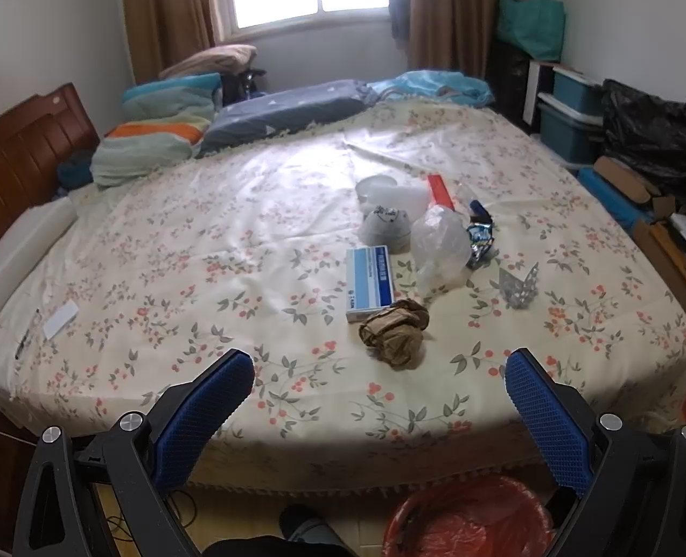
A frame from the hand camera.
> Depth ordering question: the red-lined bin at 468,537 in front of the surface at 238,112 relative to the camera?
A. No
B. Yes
B.
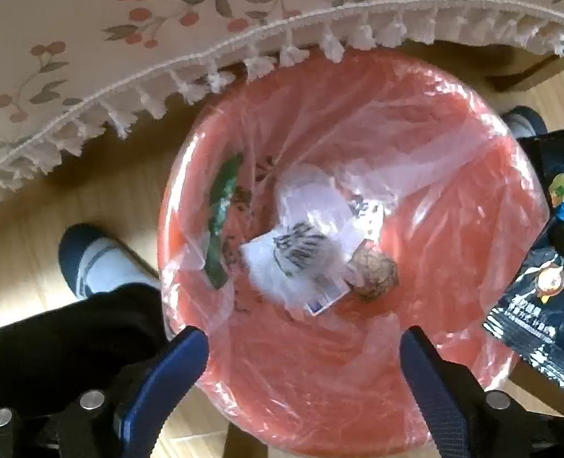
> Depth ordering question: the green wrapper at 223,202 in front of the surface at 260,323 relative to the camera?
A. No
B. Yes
B.
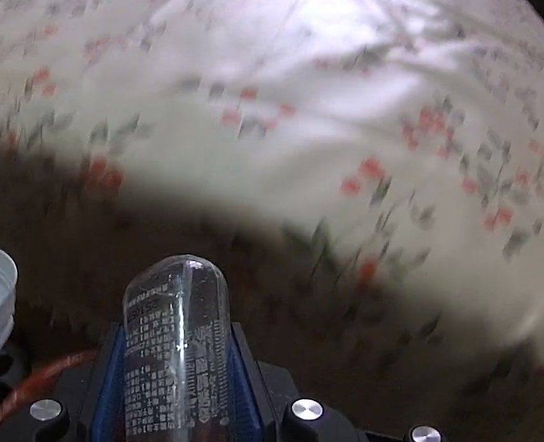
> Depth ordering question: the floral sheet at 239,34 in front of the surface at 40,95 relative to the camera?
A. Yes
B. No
B.
